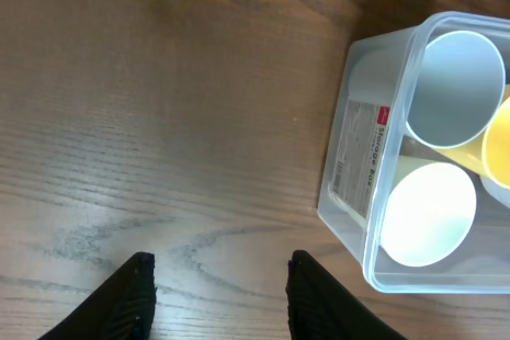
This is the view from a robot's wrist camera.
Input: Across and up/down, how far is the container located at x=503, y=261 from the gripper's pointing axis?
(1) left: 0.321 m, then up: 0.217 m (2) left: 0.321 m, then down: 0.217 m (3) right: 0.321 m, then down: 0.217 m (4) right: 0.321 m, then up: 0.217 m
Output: 3
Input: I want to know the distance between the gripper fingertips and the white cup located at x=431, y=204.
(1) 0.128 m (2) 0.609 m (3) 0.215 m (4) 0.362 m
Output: 3
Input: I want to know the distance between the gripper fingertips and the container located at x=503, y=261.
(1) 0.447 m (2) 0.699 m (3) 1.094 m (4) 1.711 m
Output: 1
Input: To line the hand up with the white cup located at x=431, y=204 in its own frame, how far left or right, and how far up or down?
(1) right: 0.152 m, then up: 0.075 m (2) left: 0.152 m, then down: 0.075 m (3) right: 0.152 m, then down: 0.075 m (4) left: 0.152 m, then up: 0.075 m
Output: 3
